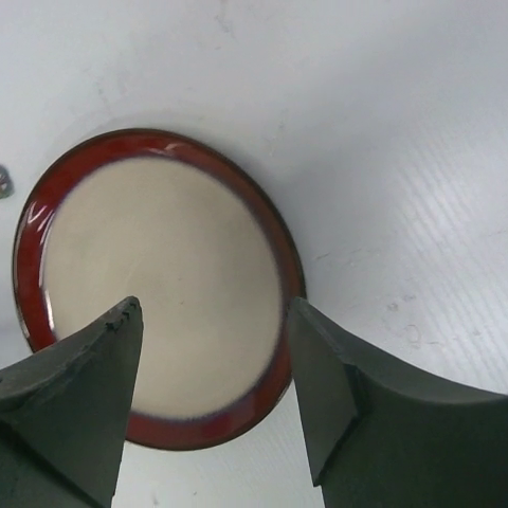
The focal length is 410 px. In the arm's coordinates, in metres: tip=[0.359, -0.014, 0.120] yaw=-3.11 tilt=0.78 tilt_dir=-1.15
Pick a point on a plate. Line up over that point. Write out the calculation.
Plate: at (164, 254)
Going straight down, the gripper lands at: (274, 260)
Error right in the picture ≈ -0.073 m
Error up in the picture ≈ -0.001 m
Picture right, in the arm's axes = (cos(yaw), sin(yaw)) = (cos(-3.11), sin(-3.11)) = (-1.000, -0.032)
Picture up, in the arm's axes = (-sin(yaw), cos(yaw)) = (0.032, -1.000)
Move = error right × picture right + error up × picture up = -0.073 × (-1.000, -0.032) + (-0.001) × (0.032, -1.000) = (0.073, 0.003) m
Goal = tip + move = (0.359, -0.014) + (0.073, 0.003) = (0.432, -0.011) m
Length of the move = √(0.073² + 0.003²) = 0.073 m
Lined up already (within 0.02 m)? 0.073 ≥ 0.02, so no
